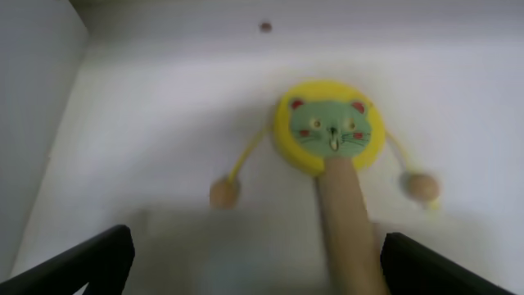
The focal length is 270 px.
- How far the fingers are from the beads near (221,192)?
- 3.0 centimeters
